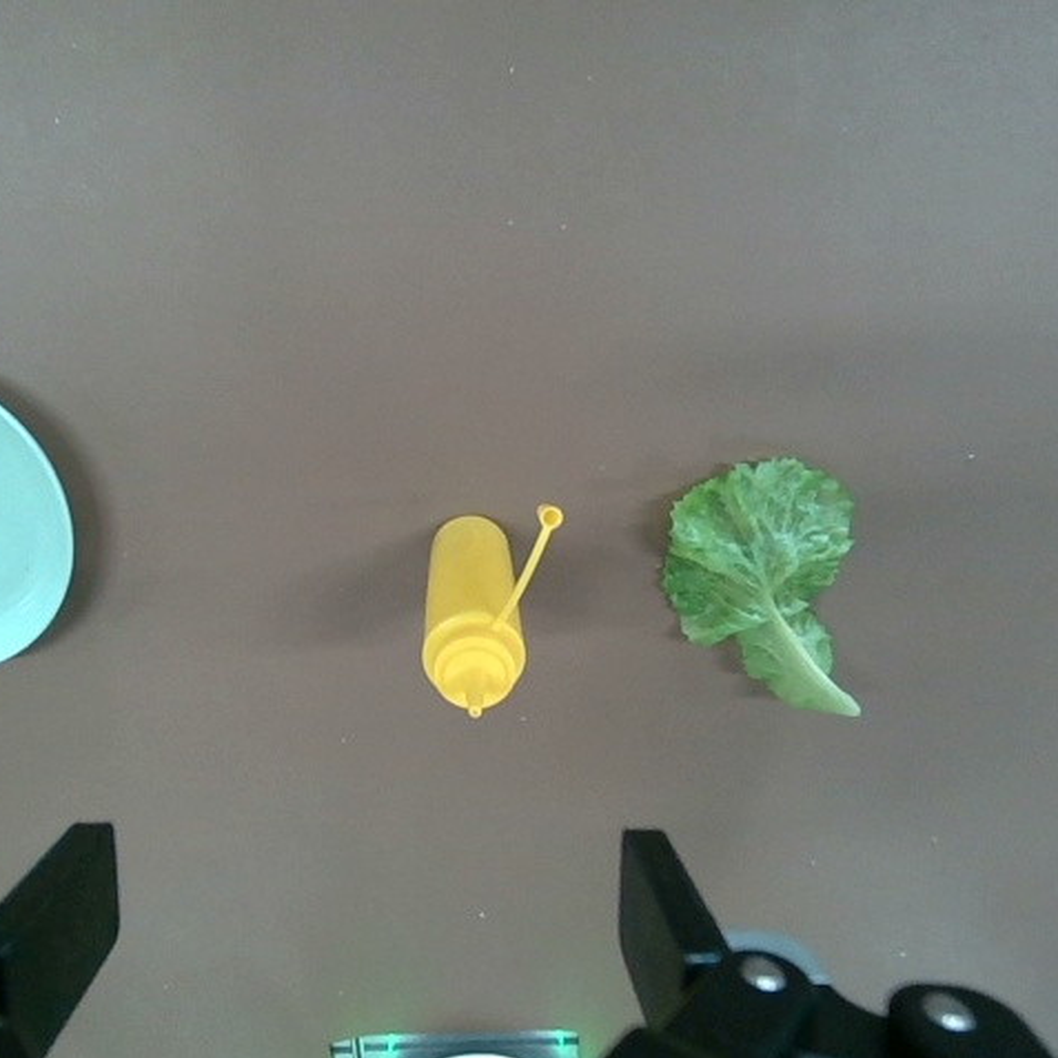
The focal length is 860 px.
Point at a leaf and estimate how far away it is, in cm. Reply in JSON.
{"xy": [761, 537], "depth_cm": 49.7}
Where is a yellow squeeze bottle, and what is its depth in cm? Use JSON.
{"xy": [475, 648], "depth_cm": 38.2}
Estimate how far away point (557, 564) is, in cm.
53.0
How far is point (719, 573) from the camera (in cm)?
50.6
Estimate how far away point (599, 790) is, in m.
0.588
